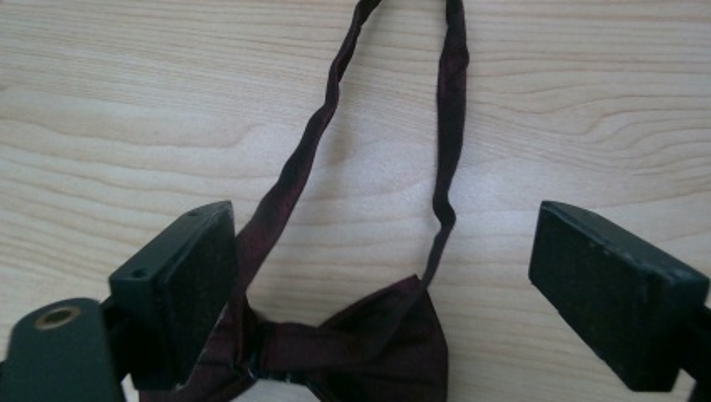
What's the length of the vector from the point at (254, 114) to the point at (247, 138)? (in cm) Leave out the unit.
1.2
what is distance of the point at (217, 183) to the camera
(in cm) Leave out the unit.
16.6
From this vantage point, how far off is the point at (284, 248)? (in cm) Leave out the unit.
15.8
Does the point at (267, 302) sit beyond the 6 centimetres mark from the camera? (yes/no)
Yes
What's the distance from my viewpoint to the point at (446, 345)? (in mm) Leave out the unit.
145
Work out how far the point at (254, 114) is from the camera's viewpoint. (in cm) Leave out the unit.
17.0
